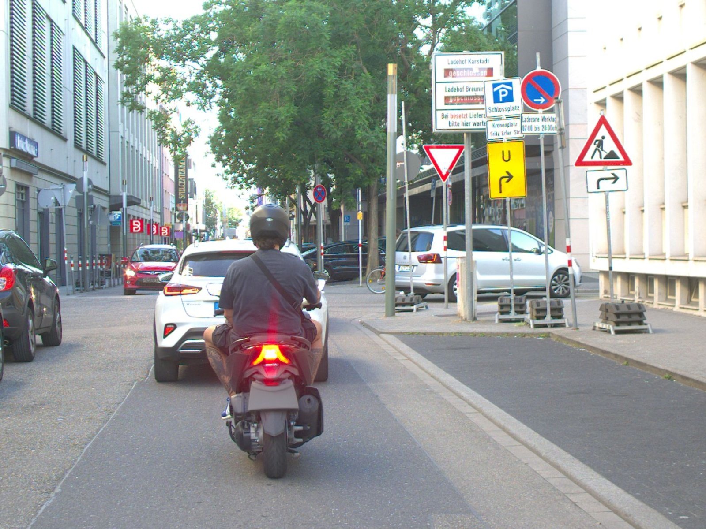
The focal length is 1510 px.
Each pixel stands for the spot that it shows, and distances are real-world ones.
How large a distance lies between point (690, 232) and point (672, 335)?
15.0ft

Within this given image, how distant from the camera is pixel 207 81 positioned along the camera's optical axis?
50.8m

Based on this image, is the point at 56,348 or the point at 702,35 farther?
the point at 702,35

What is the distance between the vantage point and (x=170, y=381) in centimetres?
1550

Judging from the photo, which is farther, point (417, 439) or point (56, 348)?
point (56, 348)

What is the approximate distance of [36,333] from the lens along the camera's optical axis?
18294 mm

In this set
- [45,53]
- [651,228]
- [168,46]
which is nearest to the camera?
[651,228]

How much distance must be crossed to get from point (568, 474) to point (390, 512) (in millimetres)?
1853

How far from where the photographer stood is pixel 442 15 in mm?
42241

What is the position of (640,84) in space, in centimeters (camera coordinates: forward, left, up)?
(2694, -511, 318)

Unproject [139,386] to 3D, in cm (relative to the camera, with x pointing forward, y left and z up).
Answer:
(1548, 219, -124)

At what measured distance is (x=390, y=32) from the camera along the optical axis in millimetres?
49954

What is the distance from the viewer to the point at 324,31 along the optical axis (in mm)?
43378

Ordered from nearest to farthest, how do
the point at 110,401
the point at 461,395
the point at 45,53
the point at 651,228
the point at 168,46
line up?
the point at 110,401 < the point at 461,395 < the point at 651,228 < the point at 168,46 < the point at 45,53

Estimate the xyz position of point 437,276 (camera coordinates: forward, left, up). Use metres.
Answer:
(32.70, -1.82, -0.26)

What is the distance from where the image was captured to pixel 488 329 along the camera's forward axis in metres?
23.0

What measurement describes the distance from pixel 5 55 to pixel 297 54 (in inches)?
341

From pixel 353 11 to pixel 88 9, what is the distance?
23.1 metres

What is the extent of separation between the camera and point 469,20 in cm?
4323

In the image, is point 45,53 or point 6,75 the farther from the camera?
point 45,53

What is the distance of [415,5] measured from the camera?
4344cm

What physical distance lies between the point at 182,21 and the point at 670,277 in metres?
25.0

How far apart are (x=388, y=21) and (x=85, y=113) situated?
16637mm
